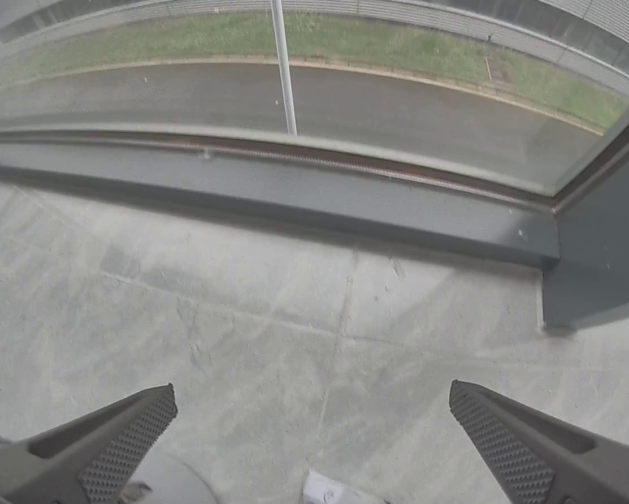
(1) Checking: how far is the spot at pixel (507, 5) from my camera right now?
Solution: Approximately 14.8 centimetres
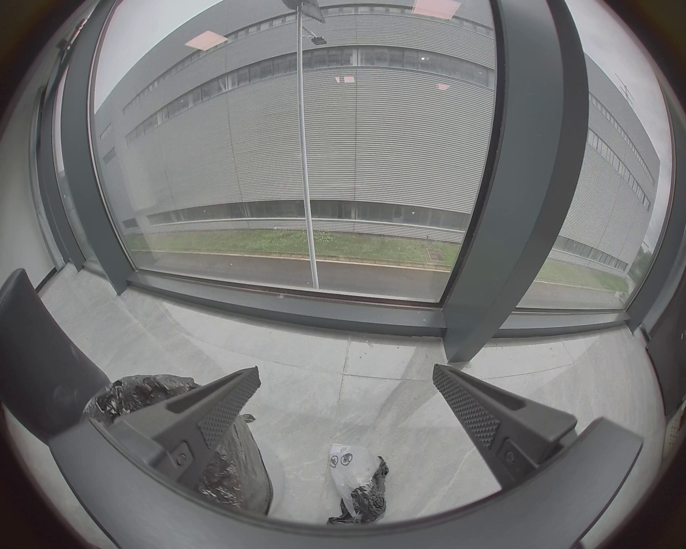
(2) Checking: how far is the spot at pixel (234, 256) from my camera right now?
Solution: Approximately 49.6 centimetres
